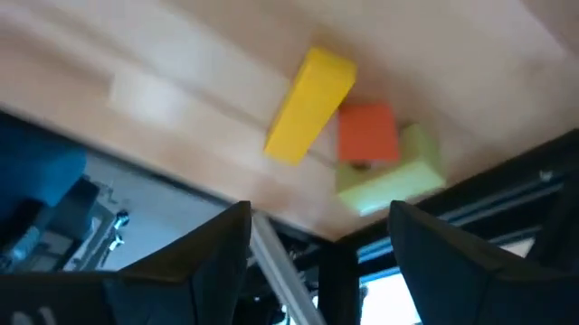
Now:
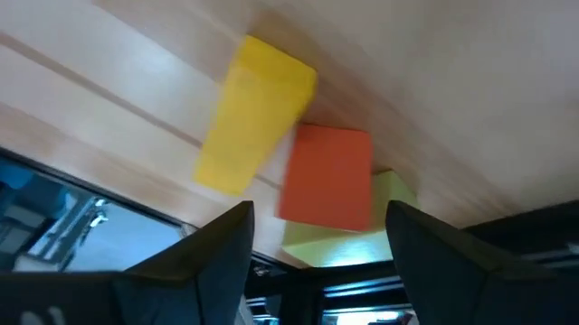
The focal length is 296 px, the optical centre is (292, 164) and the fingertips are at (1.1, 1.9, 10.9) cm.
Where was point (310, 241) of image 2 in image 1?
[357, 185]
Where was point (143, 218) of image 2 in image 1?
[203, 207]
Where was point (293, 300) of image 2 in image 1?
[329, 270]
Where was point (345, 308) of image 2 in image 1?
[380, 271]
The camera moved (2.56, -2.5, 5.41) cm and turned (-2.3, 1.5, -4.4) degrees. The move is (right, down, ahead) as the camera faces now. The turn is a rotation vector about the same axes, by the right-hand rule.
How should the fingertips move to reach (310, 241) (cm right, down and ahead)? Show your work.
Match in image 1: (357, 185)
Lens distortion: small
Corrected for the turn = (357, 185) rotated by (2.3, -1.5, 4.4) degrees = (347, 178)
Shift in y = 178 - 241 = -63 px
Pixels from centre = 178 - 164 = 14 px
Depth = (focal length * move down - pixels from centre * move ahead) / shift = (296 * (-2.5) - 14 * 5.41) / (-63) = (-740 - 75.74) / (-63) = -815.74 / (-63) = 12.9 cm
Right of the camera = (x - centre x) * depth / focal length = (310 - 292) * 12.9 / 296 = 0.8 cm
Down from the camera = (y - centre y) * depth / focal length = (241 - 164) * 12.9 / 296 = 3.4 cm
From the fingertips = (right, down, depth) - fingertips = (0.8, 3.4, 12.9) - (1.1, 1.9, 10.9) = (-0.3, 1.5, 2.0) cm
Would the fingertips close on that exact spot? no
